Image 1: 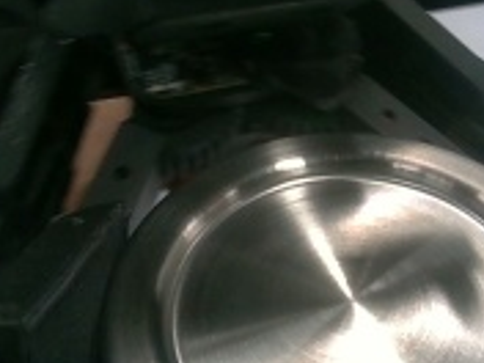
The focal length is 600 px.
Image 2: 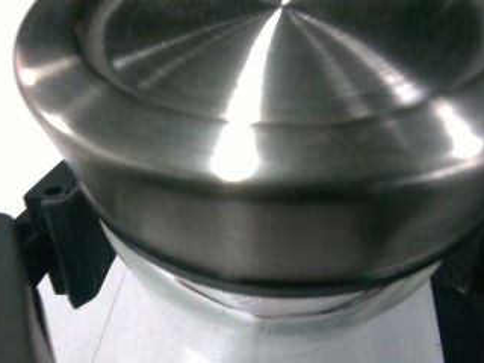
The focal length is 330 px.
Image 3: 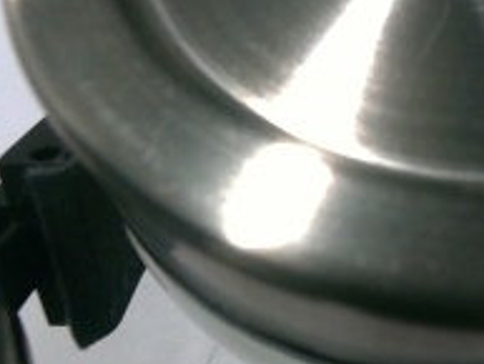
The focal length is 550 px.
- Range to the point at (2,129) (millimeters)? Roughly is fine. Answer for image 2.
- 287 mm from the camera.
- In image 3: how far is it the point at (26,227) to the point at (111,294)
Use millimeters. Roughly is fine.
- 16 mm
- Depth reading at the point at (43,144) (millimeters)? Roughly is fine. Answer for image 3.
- Its depth is about 86 mm.
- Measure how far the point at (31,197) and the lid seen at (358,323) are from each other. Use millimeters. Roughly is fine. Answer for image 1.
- Roughly 77 mm.
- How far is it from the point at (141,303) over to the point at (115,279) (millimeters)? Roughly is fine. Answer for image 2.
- approx 24 mm
